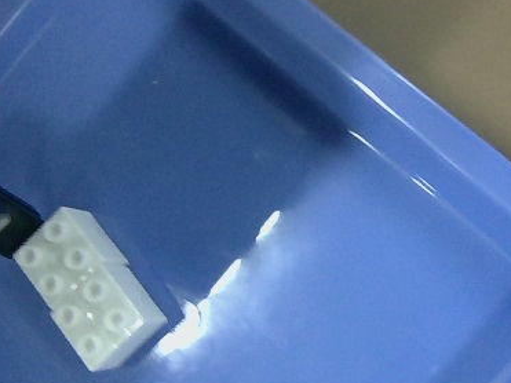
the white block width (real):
36 mm
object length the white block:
65 mm
